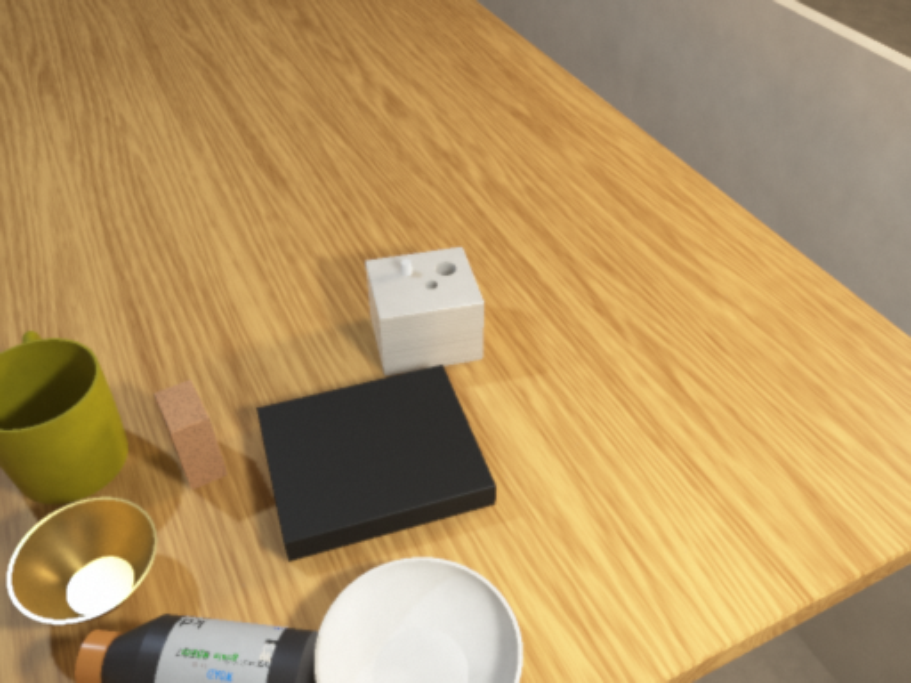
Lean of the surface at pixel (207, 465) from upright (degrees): 0 deg
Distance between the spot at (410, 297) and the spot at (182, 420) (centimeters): 18.4 cm
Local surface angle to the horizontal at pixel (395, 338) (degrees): 90 deg
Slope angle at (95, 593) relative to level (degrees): 0 deg
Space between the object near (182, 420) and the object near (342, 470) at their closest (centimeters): 2.8 cm
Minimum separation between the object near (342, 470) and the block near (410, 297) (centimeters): 1.9 cm
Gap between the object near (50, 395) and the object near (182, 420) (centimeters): 3.0 cm
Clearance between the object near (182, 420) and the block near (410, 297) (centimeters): 13.5 cm
